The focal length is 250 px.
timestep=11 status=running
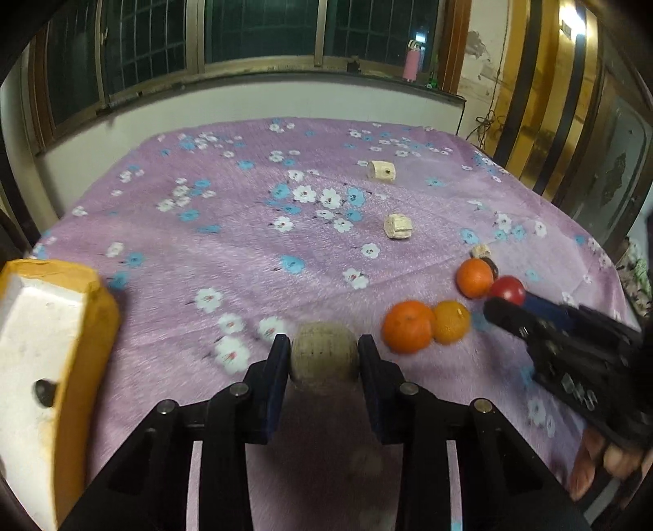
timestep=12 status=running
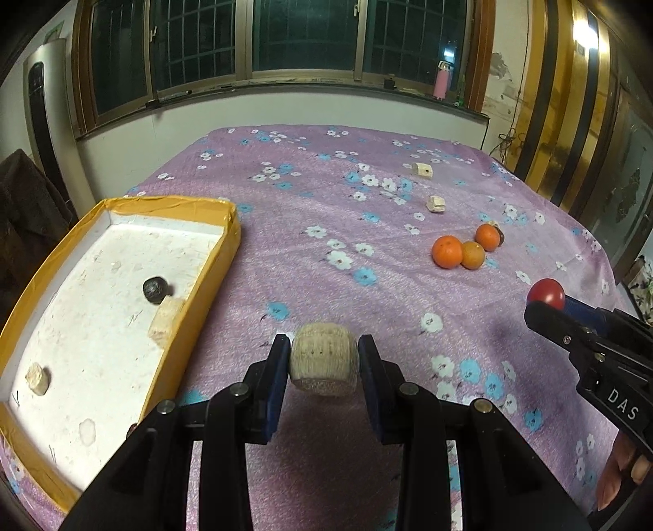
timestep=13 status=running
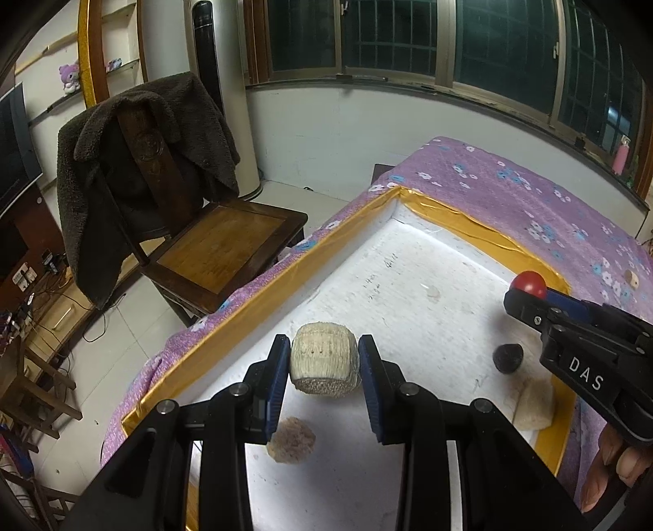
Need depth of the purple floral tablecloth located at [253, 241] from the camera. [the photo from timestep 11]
Roughly 20.9 centimetres
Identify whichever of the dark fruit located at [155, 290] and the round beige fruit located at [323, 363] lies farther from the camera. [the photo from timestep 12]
The dark fruit
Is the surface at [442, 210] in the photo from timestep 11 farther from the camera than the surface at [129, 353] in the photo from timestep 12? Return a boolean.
True
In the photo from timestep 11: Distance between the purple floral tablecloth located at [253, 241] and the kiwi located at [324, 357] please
Roughly 13.9 centimetres
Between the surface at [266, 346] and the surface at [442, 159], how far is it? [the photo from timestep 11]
Roughly 40.1 centimetres
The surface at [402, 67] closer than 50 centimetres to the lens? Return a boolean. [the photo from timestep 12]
False
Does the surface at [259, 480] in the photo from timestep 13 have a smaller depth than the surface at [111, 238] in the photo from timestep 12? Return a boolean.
True
